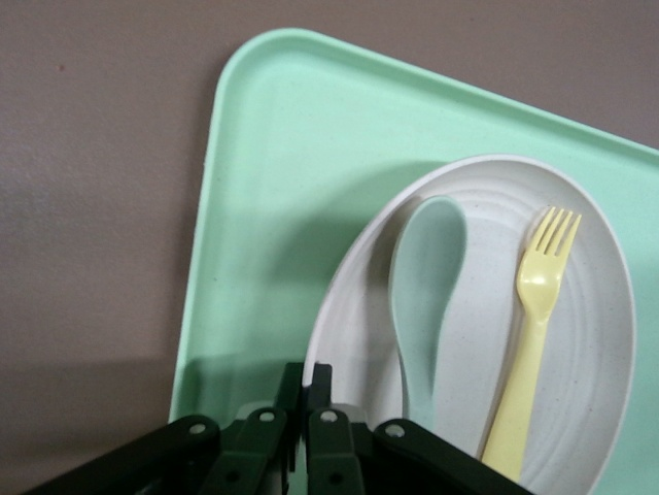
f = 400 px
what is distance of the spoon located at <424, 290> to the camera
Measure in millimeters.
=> 156 mm
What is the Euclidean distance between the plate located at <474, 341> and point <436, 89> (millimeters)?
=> 118 mm
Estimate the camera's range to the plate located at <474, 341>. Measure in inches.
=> 7.2 in
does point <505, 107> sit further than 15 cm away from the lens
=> yes
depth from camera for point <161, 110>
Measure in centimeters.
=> 15.4 cm
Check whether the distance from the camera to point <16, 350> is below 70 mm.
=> no
